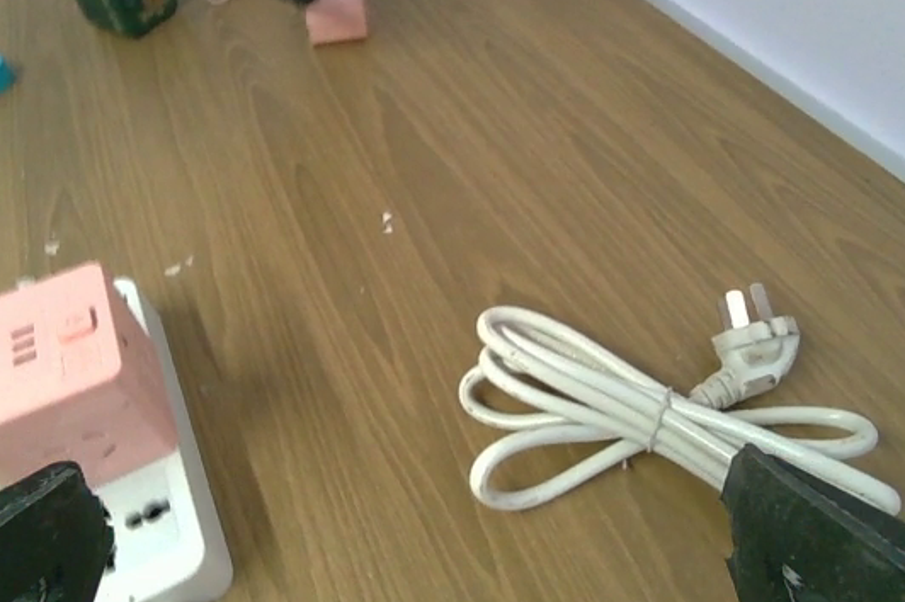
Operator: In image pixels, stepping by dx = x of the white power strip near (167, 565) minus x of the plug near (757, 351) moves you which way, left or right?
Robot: Left
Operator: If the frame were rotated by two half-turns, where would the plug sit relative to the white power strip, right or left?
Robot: Right
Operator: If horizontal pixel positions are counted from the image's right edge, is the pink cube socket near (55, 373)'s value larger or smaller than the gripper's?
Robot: Larger
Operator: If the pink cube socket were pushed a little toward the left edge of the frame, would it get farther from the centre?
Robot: Yes
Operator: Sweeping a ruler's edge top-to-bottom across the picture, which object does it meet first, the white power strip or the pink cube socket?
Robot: The pink cube socket
